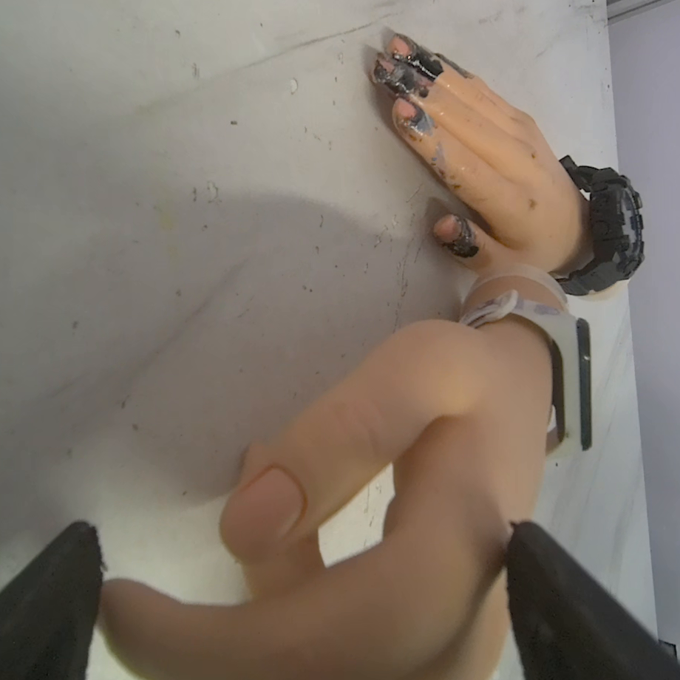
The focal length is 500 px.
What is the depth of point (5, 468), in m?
0.102
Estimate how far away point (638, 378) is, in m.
0.597
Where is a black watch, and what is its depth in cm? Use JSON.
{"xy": [610, 230], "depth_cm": 27.5}
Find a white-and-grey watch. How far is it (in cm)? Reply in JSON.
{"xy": [570, 384], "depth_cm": 16.9}
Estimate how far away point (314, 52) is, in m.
0.186
